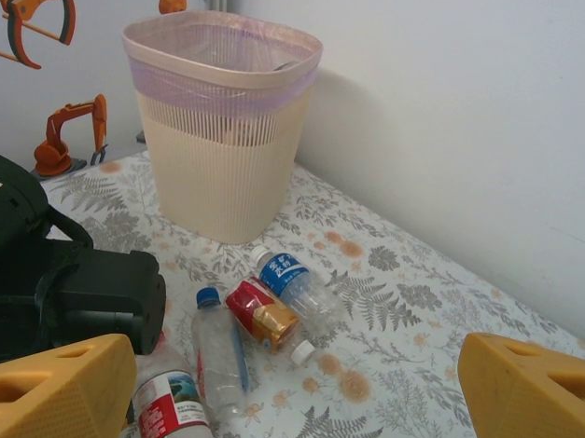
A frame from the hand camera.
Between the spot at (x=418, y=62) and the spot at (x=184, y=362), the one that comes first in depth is the spot at (x=184, y=362).
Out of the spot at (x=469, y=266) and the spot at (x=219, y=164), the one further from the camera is the spot at (x=469, y=266).
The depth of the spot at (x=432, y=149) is 67.7 cm.
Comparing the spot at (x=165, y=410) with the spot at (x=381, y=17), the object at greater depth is the spot at (x=381, y=17).
